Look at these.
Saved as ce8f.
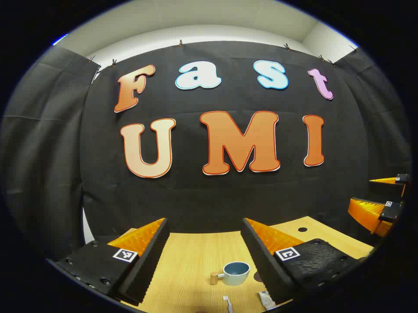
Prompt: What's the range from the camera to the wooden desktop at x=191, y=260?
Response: 0.365 meters.

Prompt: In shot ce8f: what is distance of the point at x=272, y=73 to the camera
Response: 0.625 meters.

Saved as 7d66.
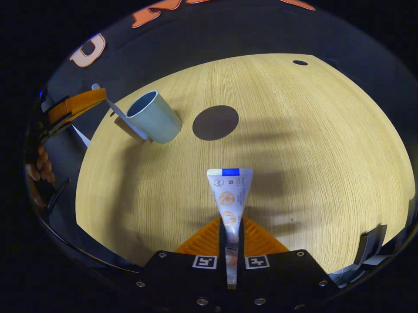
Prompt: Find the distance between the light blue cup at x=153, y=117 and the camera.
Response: 0.213 meters.

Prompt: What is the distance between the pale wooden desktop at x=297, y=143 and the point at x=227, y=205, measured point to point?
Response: 0.146 meters.

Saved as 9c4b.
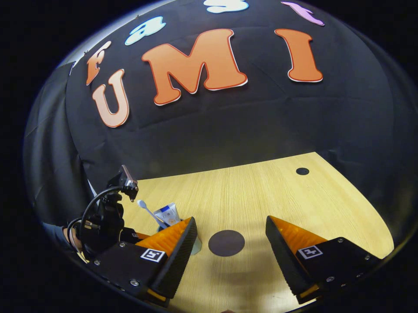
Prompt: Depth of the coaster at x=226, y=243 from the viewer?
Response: 0.289 meters.

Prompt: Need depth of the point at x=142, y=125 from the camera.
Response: 0.570 meters.

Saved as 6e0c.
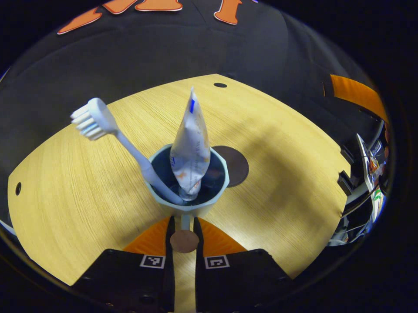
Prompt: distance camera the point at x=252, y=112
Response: 0.379 meters.

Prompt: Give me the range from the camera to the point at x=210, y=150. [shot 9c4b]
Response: 0.600 meters.

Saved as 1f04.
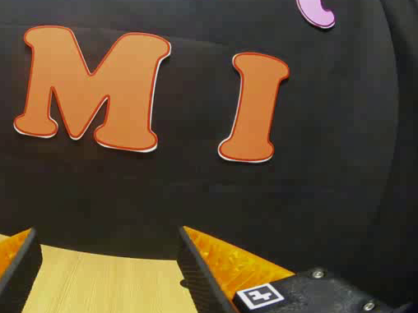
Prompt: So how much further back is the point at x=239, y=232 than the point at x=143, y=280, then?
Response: 0.098 meters.

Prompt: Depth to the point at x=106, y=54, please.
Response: 0.483 meters.

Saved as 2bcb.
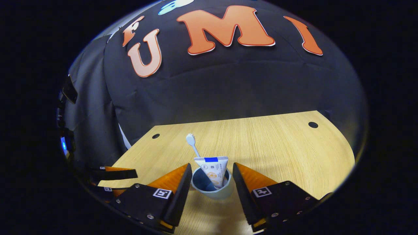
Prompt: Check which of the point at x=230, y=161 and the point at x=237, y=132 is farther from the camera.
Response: The point at x=237, y=132.

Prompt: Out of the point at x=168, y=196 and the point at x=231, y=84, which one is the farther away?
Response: The point at x=231, y=84.

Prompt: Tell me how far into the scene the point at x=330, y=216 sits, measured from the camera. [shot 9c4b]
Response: 0.235 meters.

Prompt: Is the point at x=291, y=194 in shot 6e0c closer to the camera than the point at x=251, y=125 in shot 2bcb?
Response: Yes.

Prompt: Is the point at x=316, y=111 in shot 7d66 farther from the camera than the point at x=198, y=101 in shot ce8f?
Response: No.

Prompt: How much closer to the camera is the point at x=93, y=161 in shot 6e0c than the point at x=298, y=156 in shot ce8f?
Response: 0.354 meters.

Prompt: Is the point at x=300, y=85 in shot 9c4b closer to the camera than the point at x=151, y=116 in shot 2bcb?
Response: Yes.

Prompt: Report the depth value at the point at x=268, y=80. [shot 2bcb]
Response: 0.346 meters.

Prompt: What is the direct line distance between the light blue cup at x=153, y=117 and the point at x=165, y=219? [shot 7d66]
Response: 0.182 meters.

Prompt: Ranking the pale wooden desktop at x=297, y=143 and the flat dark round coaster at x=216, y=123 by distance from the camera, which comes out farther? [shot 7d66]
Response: The flat dark round coaster.

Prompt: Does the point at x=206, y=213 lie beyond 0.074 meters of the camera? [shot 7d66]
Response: Yes.

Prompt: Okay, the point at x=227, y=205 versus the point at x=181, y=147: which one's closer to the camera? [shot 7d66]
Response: The point at x=227, y=205.

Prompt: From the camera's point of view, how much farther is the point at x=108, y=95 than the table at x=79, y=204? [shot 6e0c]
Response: 0.145 meters.

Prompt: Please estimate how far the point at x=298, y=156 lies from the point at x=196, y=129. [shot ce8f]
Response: 0.516 meters.

